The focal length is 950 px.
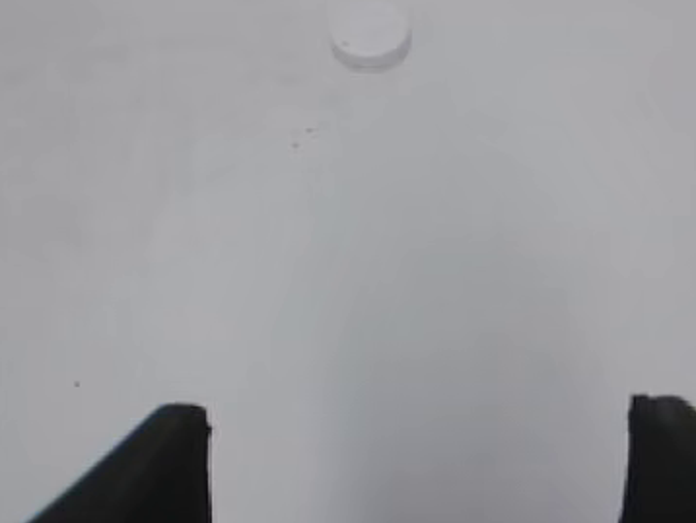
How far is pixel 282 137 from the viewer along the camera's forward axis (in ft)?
1.489

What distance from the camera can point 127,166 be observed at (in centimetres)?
44.9

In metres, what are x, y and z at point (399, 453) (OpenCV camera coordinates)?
(0.020, 0.074, 0.365)

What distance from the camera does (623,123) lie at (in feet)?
1.468

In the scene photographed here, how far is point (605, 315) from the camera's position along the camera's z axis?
0.392 metres

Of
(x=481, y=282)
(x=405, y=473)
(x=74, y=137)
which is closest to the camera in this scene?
(x=405, y=473)

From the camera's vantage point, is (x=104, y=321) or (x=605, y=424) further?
(x=104, y=321)

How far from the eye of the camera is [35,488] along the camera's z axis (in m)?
0.368

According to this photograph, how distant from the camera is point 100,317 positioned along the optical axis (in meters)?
0.407

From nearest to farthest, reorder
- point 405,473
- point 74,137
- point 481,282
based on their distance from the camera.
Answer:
point 405,473 < point 481,282 < point 74,137

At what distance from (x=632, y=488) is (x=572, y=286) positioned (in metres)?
0.295

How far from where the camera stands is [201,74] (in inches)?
18.83

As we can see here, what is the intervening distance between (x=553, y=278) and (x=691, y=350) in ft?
0.210

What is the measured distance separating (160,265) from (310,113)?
0.344ft

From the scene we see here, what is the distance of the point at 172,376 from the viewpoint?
389 mm

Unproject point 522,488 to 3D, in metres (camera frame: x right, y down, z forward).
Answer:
(0.065, 0.086, 0.354)

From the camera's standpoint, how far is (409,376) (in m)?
0.383

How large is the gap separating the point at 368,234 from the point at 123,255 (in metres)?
0.106

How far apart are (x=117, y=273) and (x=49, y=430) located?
7.3 cm

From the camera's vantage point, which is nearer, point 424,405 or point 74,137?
point 424,405

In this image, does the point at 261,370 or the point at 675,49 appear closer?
the point at 261,370

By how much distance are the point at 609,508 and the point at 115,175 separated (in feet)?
0.855

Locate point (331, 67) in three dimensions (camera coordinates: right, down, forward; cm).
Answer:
(-0.8, -9.6, 47.7)
